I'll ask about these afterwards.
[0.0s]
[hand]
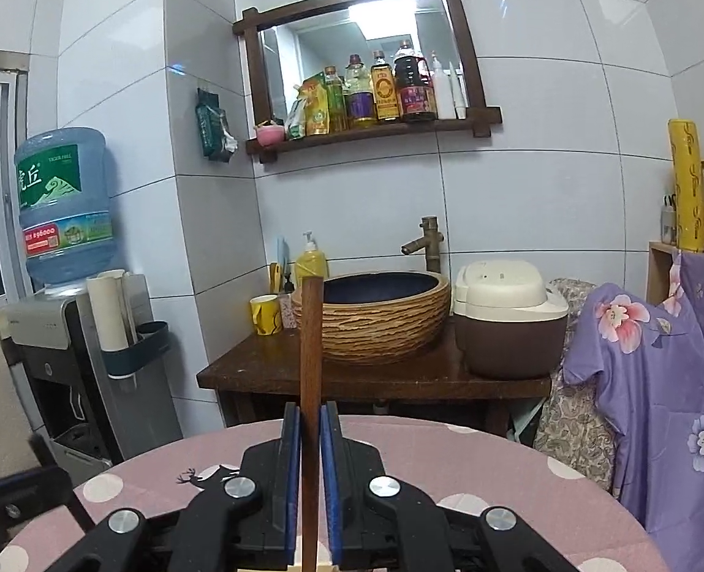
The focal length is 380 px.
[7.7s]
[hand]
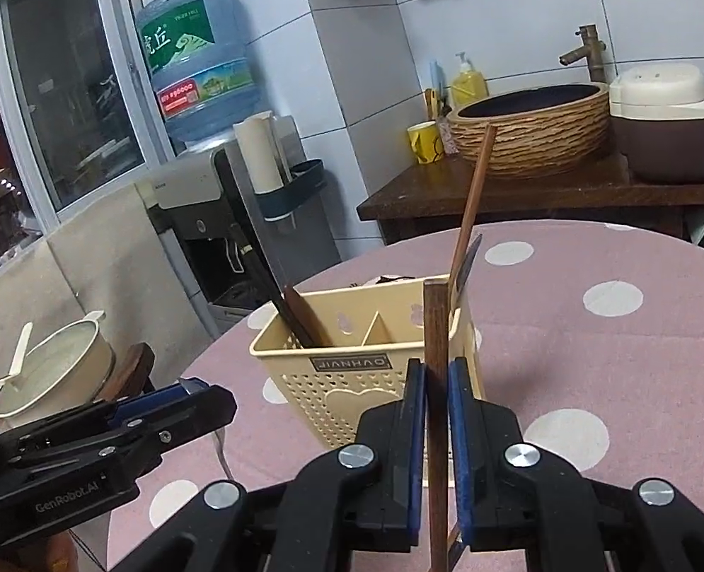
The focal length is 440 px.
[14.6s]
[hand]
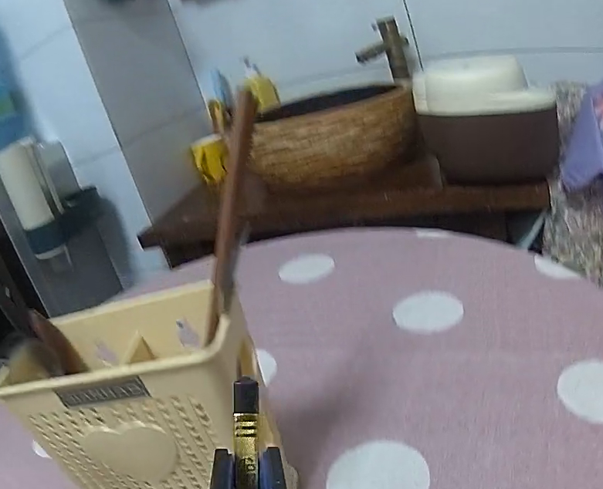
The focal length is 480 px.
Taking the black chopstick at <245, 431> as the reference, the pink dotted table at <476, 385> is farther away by 23.8 centimetres.
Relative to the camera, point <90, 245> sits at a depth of 104.3 centimetres.
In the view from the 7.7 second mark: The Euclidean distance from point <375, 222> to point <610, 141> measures 61.4 centimetres.
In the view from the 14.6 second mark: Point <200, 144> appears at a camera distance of 116.7 centimetres.
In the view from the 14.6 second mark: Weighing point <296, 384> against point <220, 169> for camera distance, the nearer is point <296, 384>.
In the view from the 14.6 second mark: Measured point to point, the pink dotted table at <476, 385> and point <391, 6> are 98.4 centimetres apart.
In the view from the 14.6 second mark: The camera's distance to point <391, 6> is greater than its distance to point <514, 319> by 63.3 centimetres.
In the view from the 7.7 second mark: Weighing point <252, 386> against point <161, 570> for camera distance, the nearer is point <161, 570>.
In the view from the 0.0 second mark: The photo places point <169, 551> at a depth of 5.6 centimetres.
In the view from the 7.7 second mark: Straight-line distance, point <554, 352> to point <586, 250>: 20.6 centimetres.
